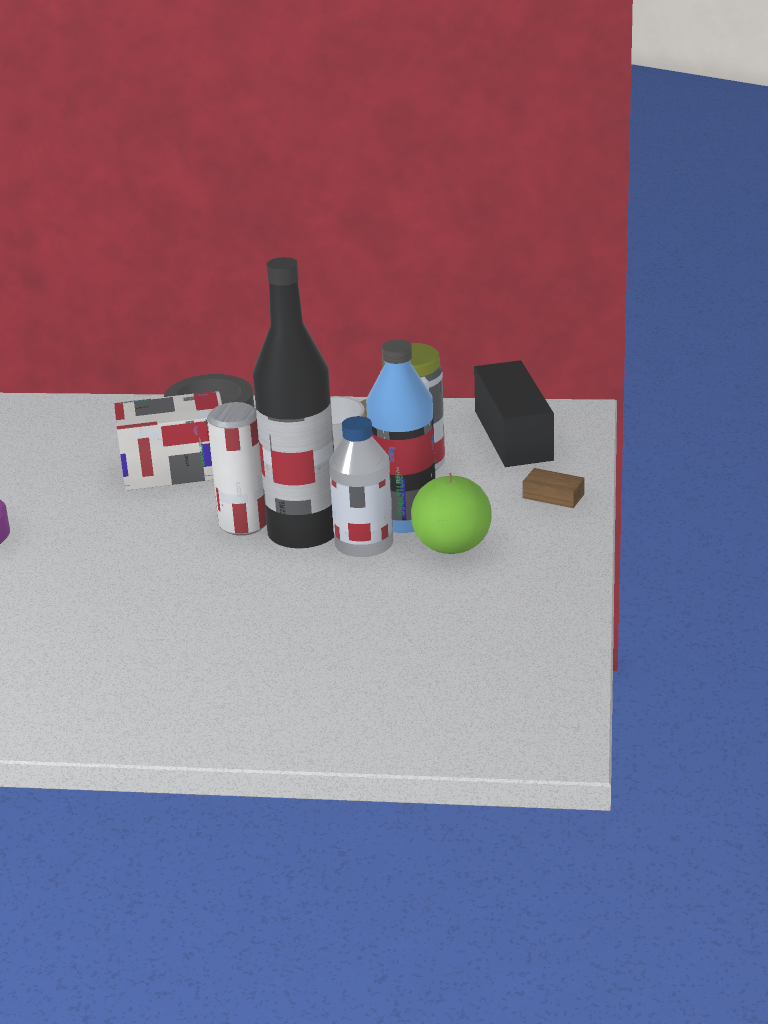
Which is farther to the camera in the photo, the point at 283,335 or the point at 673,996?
the point at 673,996

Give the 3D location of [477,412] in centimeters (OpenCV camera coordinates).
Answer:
(10.9, -11.6, 211.1)

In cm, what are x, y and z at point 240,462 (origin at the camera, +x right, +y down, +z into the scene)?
(-14.7, -5.1, 185.8)

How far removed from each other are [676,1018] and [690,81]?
3.649 m

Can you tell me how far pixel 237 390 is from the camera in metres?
2.112

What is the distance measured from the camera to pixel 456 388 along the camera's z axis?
2543 mm

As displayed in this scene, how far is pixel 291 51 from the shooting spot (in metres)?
2.326

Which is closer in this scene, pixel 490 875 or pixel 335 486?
pixel 335 486

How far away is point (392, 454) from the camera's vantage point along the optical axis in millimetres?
1849

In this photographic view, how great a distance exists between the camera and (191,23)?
91.44 inches

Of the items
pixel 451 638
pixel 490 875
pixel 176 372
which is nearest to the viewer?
pixel 451 638

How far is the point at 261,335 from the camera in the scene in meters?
2.536

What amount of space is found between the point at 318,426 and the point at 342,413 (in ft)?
0.452

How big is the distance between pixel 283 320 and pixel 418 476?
222 mm

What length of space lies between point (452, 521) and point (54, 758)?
0.466 m

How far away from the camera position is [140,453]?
198.0cm

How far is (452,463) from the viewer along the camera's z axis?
2020 millimetres
